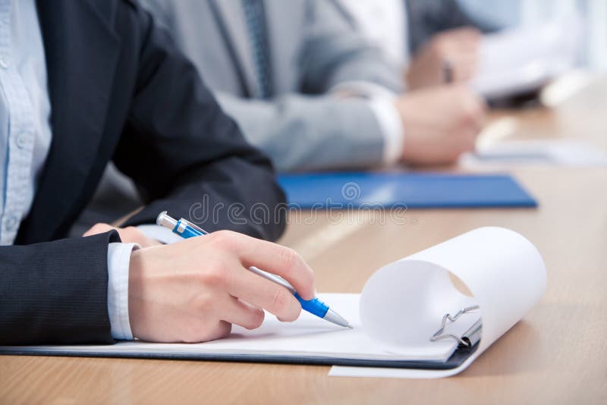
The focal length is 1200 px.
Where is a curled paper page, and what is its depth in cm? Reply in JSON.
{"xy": [435, 296], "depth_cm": 76.9}
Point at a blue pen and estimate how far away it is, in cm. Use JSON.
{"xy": [305, 305], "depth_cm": 76.1}
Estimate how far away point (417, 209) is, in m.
1.055
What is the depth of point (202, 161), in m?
0.970
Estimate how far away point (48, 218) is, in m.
0.916
